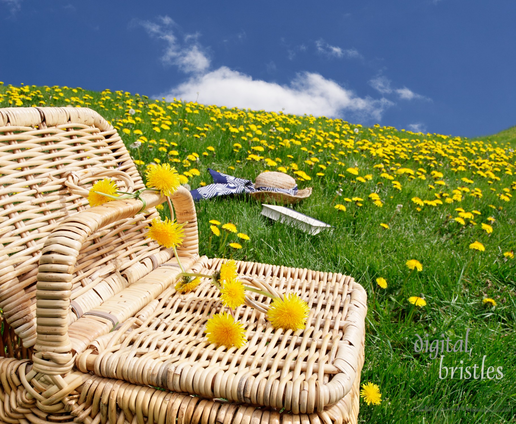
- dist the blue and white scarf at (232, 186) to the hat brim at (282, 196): 0.8 ft.
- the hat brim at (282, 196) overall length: 0.9 ft.
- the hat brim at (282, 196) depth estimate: 7.9 ft.
